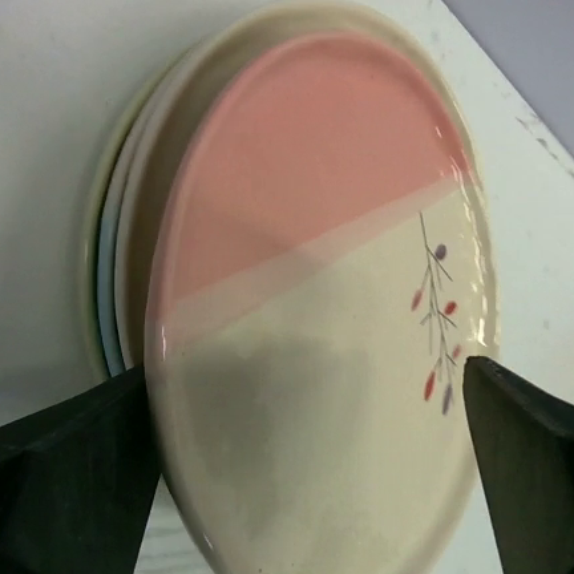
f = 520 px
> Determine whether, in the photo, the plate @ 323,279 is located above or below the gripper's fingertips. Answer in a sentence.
The plate @ 323,279 appears above the gripper's fingertips in the photo.
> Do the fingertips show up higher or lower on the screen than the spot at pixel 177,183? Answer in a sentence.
The fingertips are lower in the picture.
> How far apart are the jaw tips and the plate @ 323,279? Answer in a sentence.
That's about 3.8 cm.
